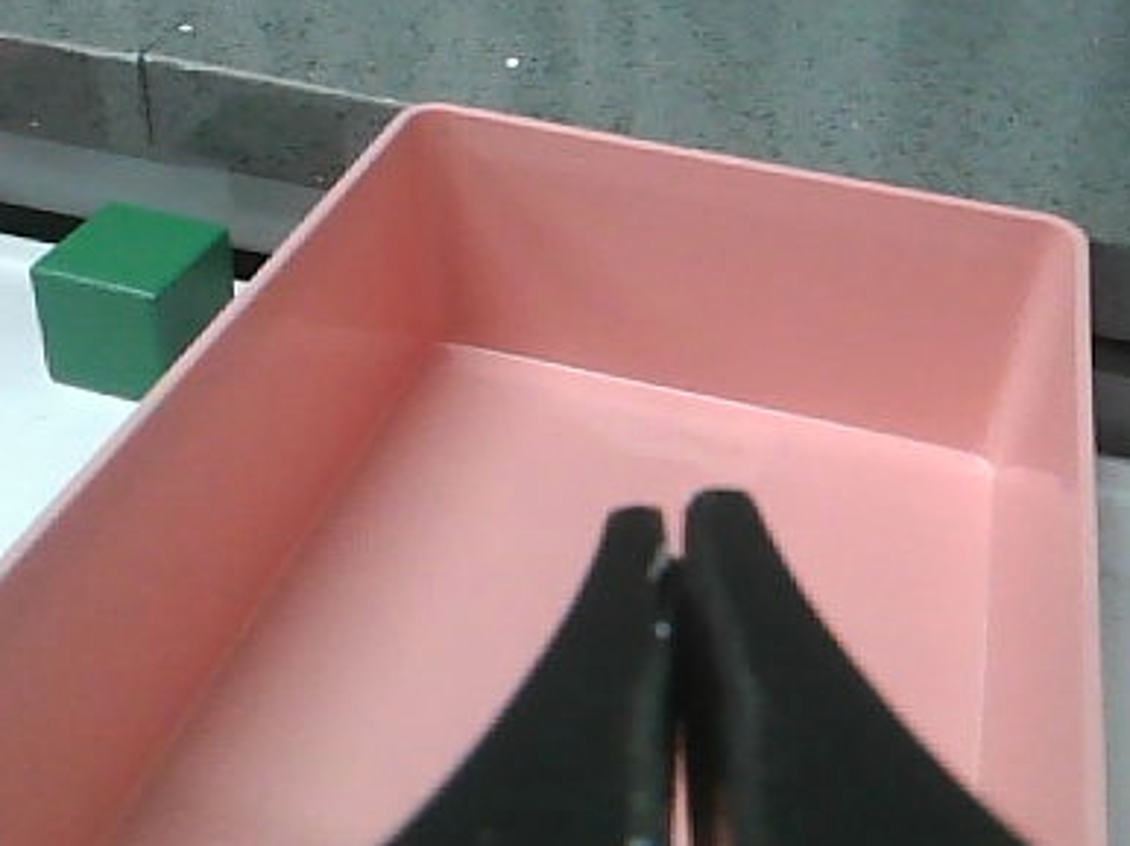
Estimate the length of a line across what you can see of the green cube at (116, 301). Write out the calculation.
Actual span ~ 7.2 cm
Edge pixels: (50, 368), (197, 221)
Apparent span = sqrt((197 - 50)**2 + (368 - 221)**2) = 208 px
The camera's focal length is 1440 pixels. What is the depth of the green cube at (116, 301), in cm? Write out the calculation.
Distance from the camera = focal length * actual span / apparent span = 1440 * 7.2 / 208 = 49.8 cm
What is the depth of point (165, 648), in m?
0.383
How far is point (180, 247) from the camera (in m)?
0.518
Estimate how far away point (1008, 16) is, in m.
0.660
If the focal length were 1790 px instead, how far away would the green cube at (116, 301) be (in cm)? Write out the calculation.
Distance from the camera = focal length * actual span / apparent span = 1790 * 7.2 / 208 = 62.0 cm
